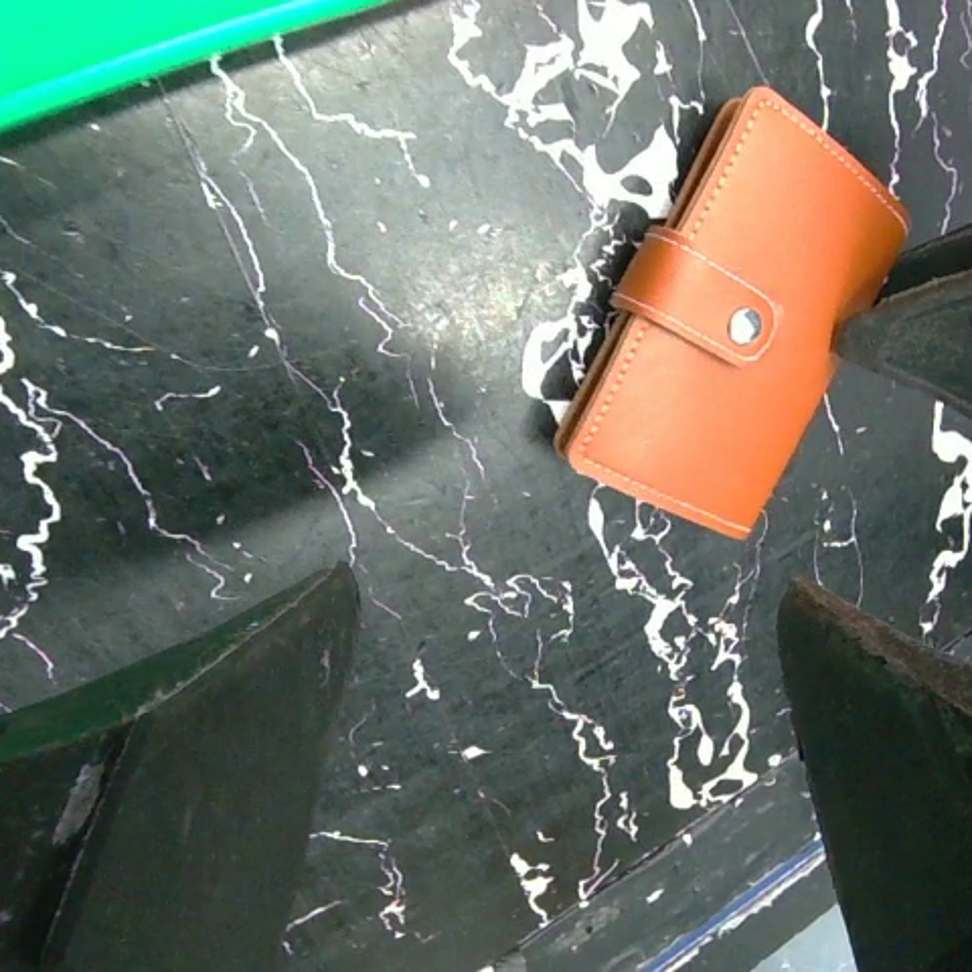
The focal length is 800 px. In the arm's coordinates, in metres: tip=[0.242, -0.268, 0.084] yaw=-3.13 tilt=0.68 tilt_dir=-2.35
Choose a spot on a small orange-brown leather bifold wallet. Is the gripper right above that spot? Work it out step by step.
Small orange-brown leather bifold wallet: pixel (778, 244)
Where the gripper would land: (434, 472)
Offset right in the image ≈ 0.088 m
Offset up in the image ≈ 0.054 m
Image right, in the arm's axes = (cos(yaw), sin(yaw)) = (cos(-3.13), sin(-3.13)) = (-1.000, -0.012)
Image up, in the arm's axes = (-sin(yaw), cos(yaw)) = (0.012, -1.000)
Move = offset right · image right + offset up · image up = 0.088 · (-1.000, -0.012) + 0.054 · (0.012, -1.000) = (-0.087, -0.055) m
Goal = tip + move = (0.242, -0.268) + (-0.087, -0.055) = (0.155, -0.323) m
Distance to move = √((-0.087)² + (-0.055)²) = 0.103 m
Lined up (within 0.02 m)? 0.103 ≥ 0.02, so no
